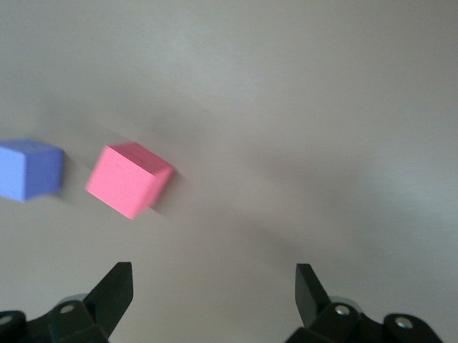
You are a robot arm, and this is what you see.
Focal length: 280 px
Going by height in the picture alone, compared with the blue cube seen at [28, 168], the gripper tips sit lower.
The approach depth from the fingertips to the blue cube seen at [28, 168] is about 16.9 centimeters.
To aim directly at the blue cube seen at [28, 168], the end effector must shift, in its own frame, up.
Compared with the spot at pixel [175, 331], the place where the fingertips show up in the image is higher.
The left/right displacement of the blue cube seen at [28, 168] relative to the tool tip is 23.1 centimeters to the left.
